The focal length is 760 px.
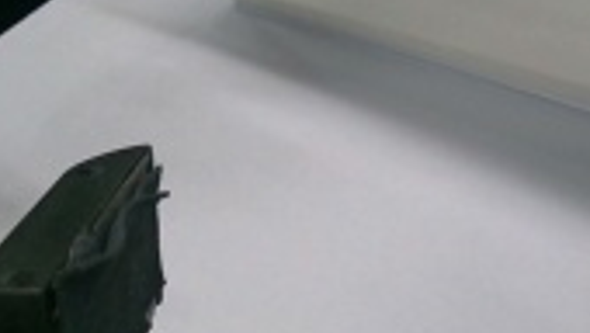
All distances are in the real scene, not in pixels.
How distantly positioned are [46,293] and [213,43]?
1.232 ft

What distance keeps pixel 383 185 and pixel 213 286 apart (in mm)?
77

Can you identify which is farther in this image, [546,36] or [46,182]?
[46,182]

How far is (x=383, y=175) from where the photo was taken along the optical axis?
0.304 metres

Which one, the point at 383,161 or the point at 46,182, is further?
the point at 46,182

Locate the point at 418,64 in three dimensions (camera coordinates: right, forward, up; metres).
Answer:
(0.058, 0.350, 0.048)

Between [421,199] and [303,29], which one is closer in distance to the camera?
[421,199]

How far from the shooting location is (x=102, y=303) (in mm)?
79

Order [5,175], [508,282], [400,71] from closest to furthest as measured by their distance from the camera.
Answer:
[508,282], [400,71], [5,175]

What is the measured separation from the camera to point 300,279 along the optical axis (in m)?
0.282

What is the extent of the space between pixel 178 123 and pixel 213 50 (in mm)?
60

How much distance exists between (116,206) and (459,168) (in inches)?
8.83

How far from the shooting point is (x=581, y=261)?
9.57 inches

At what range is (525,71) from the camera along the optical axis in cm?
30.7

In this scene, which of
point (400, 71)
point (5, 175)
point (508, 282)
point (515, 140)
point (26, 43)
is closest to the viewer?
point (508, 282)

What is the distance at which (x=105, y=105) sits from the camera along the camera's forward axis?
0.425 metres

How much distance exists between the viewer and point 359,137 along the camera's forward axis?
1.072 ft

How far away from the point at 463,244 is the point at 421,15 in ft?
0.444

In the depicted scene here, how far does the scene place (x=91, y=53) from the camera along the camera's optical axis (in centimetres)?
47.5

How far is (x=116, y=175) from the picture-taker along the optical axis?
89 mm

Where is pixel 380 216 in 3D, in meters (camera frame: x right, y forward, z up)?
(0.033, 0.289, -0.019)

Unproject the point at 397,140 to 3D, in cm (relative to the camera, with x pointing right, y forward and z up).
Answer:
(4.3, 31.6, 1.1)
